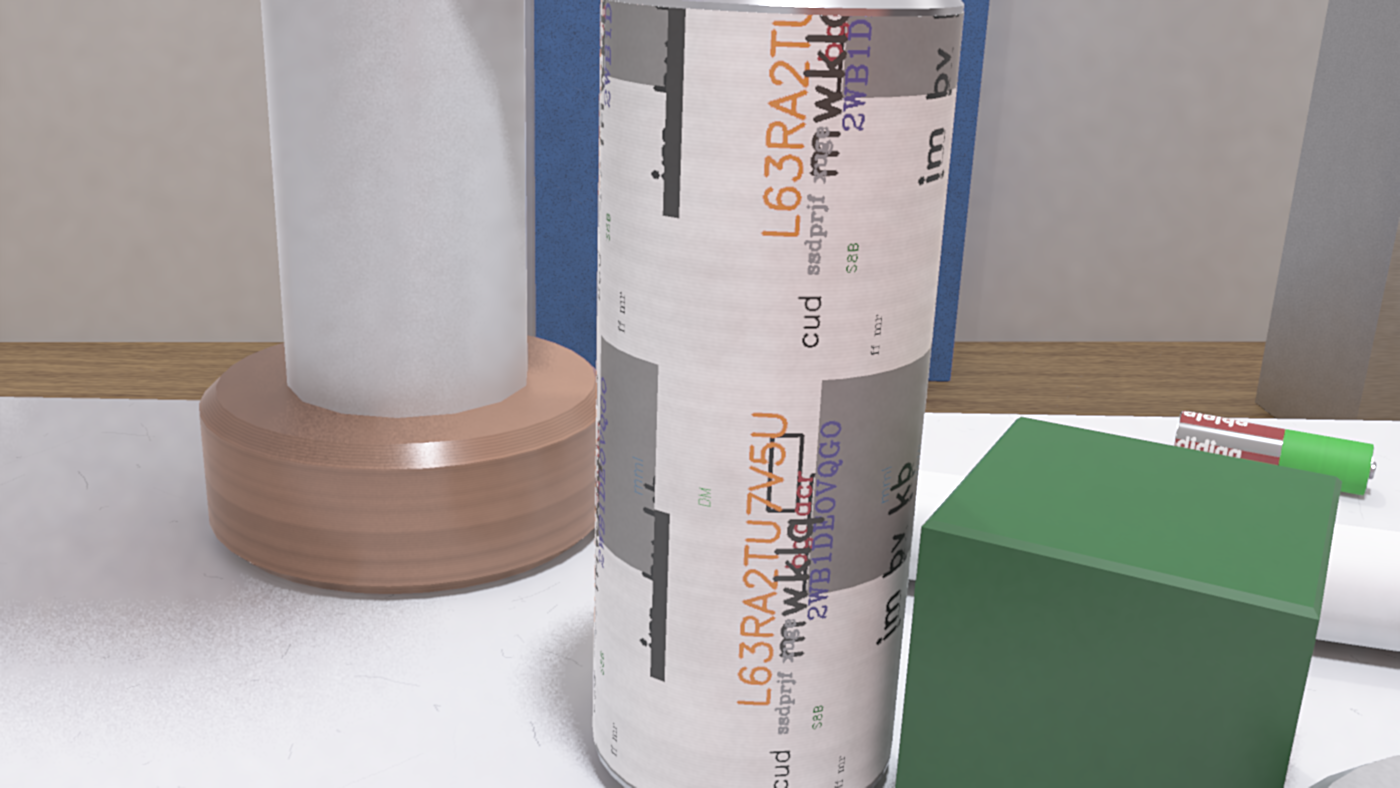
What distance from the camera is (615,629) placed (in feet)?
0.704

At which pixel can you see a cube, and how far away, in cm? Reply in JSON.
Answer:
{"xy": [1113, 617], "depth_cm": 19.2}

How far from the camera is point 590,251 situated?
2313mm

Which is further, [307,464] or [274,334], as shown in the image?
[274,334]

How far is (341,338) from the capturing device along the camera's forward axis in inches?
11.37

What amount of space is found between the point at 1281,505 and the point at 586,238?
6.996 feet

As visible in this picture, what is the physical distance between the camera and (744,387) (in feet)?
0.619

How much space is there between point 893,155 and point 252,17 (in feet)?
7.752

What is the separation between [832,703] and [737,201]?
81mm

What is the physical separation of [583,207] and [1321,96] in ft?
4.022

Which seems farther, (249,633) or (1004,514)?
(249,633)

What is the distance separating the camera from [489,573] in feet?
0.956

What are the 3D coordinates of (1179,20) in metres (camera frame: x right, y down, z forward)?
(0.903, -0.704, 2.512)

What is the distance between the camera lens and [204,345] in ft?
8.117

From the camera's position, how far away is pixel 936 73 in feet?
0.604

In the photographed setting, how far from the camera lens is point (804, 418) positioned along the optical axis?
191mm

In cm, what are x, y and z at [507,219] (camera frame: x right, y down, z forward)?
(-4.3, -3.9, 29.6)

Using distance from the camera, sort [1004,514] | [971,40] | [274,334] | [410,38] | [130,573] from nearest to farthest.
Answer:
[1004,514]
[410,38]
[130,573]
[971,40]
[274,334]
